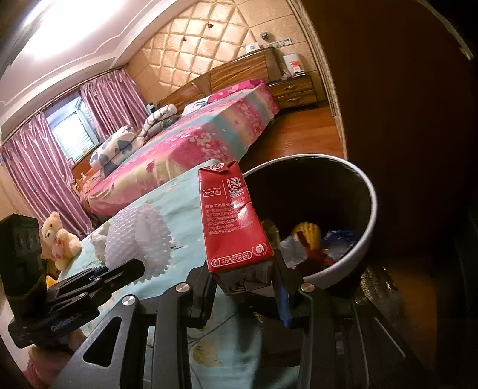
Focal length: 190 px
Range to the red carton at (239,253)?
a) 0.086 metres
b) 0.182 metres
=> a
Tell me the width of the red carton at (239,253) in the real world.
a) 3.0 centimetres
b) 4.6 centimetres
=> a
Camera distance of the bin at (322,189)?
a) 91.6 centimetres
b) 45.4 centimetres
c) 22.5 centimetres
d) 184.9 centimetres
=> c
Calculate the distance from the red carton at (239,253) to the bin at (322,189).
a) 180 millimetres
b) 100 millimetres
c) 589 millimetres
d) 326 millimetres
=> a
